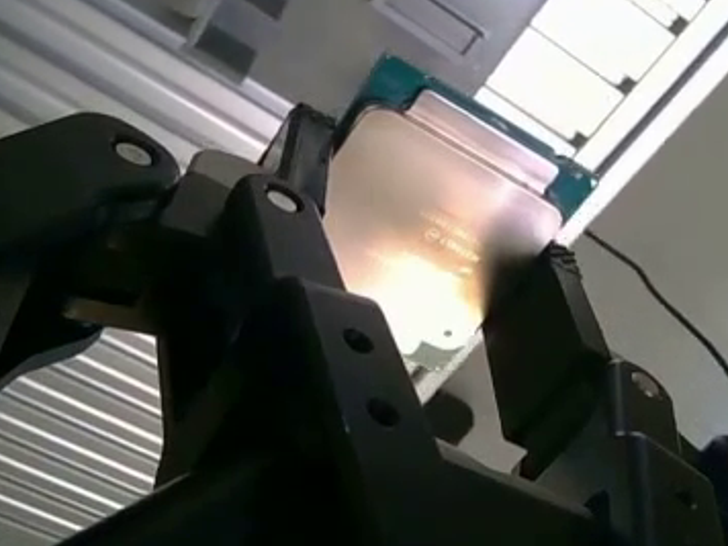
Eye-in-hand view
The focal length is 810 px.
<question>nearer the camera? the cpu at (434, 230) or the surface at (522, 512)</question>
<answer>The surface at (522, 512).</answer>
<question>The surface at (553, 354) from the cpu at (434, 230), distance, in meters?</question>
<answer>Approx. 0.030 m.</answer>
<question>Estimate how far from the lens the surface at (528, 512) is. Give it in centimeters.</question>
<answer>Approx. 8.4 cm.</answer>
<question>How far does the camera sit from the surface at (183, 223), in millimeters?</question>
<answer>Approx. 103 mm.</answer>
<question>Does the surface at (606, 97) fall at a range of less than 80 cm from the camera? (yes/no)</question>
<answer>Yes.</answer>
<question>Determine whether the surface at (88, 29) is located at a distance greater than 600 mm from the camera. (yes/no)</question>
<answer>No.</answer>
